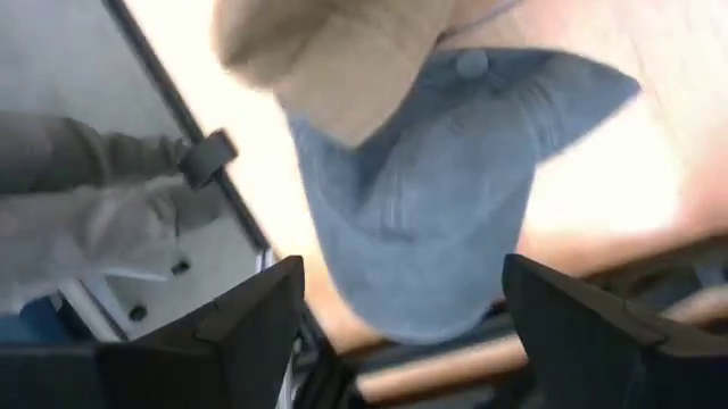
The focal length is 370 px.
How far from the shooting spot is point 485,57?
0.196 meters

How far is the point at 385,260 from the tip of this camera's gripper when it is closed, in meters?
0.144

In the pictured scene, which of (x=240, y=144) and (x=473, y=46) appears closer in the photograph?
(x=473, y=46)

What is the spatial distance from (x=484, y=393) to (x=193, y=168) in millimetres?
292

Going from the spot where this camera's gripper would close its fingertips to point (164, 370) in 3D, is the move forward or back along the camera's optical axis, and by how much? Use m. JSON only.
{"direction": "back", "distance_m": 0.064}

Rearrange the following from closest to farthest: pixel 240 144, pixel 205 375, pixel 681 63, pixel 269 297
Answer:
pixel 205 375, pixel 269 297, pixel 681 63, pixel 240 144

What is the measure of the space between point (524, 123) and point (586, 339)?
13.1 centimetres

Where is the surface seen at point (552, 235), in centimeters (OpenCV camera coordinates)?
(12.5, 1.9, 24.4)

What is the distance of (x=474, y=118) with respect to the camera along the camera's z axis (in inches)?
7.38

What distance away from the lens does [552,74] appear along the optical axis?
0.173m

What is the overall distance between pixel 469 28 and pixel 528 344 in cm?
19.2

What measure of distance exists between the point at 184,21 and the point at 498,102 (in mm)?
239

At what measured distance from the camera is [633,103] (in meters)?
0.205

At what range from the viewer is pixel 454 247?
0.750 ft

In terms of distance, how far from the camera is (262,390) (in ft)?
0.248

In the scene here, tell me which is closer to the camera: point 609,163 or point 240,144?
point 609,163

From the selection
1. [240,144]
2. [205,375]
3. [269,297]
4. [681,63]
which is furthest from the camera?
[240,144]

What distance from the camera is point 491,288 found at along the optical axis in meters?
0.250

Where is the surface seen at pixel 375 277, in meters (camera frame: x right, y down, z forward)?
(0.007, 0.051, 0.262)

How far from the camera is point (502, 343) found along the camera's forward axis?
0.276 meters

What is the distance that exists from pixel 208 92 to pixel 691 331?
12.18 inches

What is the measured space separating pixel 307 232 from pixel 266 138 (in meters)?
0.082

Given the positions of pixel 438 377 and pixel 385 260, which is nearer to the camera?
pixel 385 260

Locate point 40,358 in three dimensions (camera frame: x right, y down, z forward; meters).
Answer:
(-0.031, 0.014, 0.034)

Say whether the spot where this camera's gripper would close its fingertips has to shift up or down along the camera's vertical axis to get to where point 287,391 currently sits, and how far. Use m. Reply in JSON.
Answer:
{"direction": "down", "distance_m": 0.119}

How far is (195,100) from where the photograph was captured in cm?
29.4

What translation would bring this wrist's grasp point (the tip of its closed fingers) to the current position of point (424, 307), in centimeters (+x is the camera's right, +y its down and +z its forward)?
(3.2, 5.3, 15.3)
